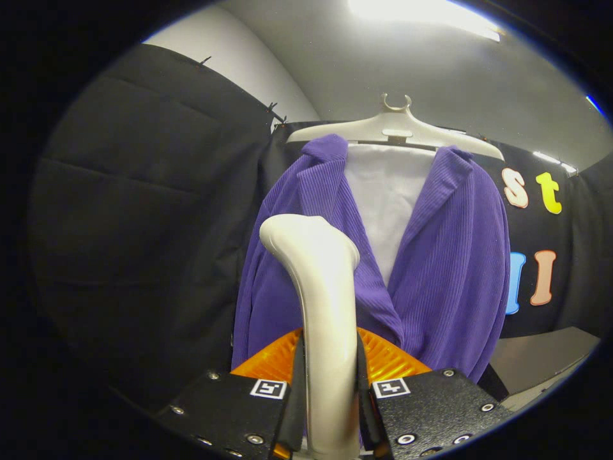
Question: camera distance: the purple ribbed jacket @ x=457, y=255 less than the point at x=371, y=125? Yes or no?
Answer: Yes.

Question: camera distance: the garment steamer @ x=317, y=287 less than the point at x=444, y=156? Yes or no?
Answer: Yes.

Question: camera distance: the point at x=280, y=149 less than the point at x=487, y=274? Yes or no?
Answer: No.

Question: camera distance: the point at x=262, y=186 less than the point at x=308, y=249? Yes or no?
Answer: No.

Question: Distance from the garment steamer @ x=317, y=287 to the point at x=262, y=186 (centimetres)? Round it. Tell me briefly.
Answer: My estimate is 93 cm.

